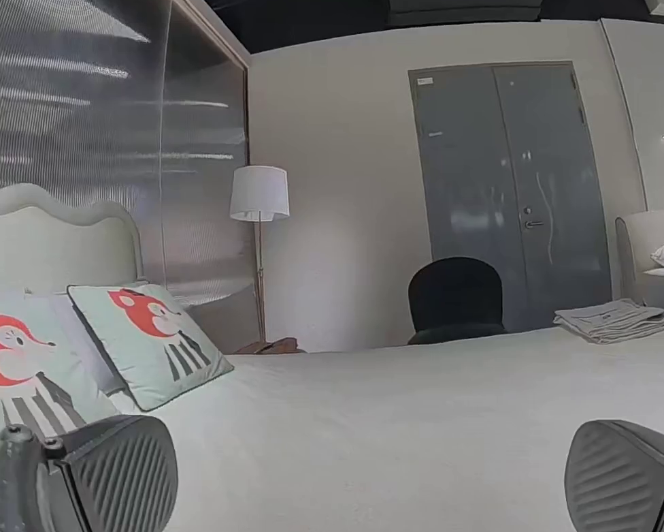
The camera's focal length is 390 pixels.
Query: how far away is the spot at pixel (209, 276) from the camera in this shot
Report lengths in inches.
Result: 91 in
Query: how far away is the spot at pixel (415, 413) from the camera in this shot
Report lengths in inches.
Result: 28 in
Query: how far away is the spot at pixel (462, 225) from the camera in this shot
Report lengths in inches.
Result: 109 in
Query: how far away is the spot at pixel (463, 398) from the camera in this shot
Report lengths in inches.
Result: 29 in
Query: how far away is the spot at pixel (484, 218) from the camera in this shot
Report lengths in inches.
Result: 107 in
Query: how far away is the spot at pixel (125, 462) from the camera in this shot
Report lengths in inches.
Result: 3 in
